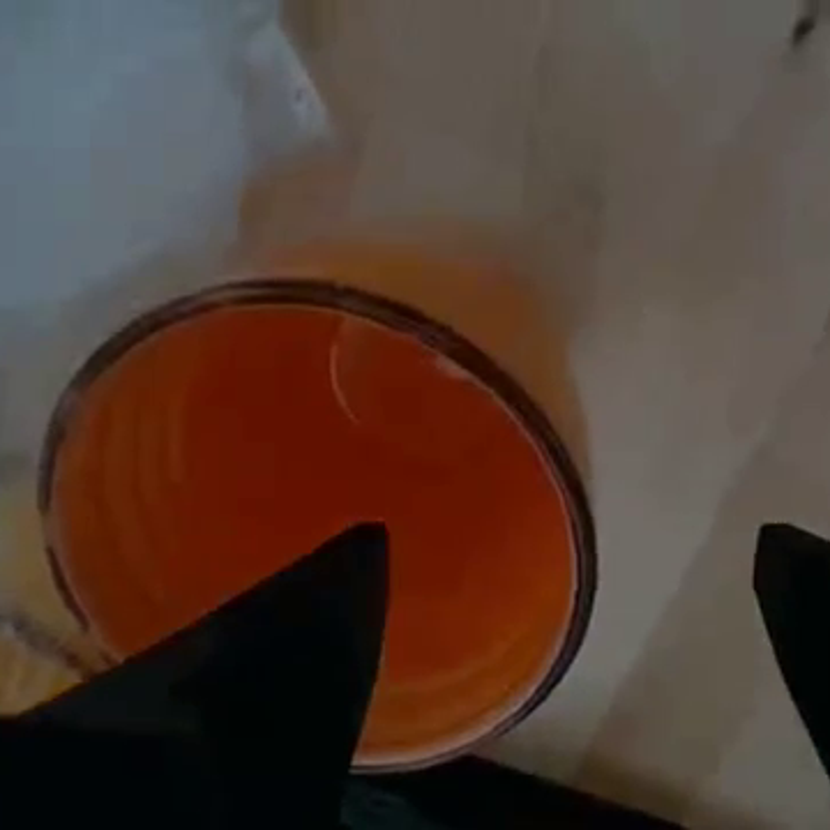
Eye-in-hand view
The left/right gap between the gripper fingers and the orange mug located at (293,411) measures 6 centimetres left.
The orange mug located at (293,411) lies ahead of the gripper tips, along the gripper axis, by 9 centimetres.
